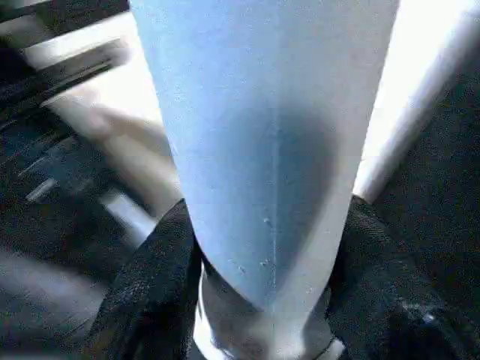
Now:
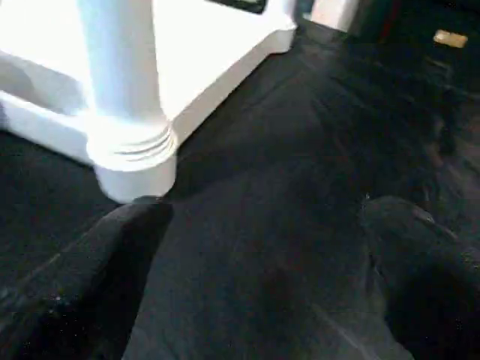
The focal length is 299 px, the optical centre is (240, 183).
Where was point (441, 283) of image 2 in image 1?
on the gripper
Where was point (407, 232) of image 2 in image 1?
on the gripper
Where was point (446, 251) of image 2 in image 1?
on the gripper
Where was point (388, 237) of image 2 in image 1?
on the gripper
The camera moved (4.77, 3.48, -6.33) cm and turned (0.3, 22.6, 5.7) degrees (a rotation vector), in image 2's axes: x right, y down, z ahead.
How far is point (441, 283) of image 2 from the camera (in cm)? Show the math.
Same point in image 1: it moves with the camera, so can't triangulate
Estimated depth ≈ 6.5 cm
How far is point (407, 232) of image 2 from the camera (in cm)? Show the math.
Same point in image 1: it moves with the camera, so can't triangulate
Estimated depth ≈ 7.5 cm
